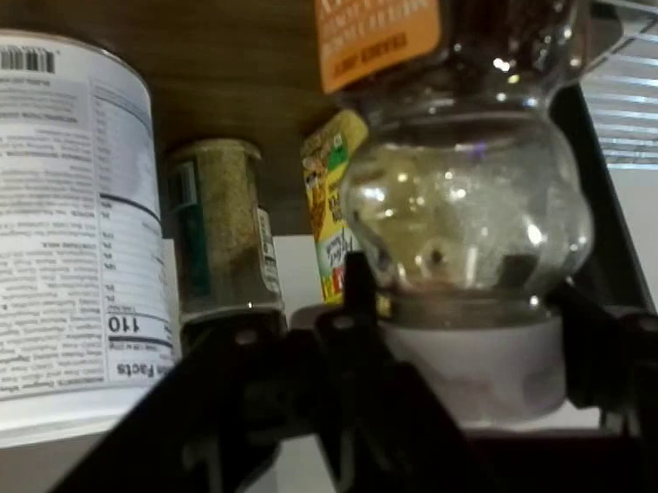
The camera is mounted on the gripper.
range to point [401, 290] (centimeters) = 14.1
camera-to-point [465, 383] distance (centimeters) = 13.6
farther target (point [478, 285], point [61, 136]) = point [61, 136]
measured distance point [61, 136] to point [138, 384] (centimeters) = 9.2
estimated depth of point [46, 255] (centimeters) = 21.0
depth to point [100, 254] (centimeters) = 22.1
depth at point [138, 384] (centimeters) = 21.6
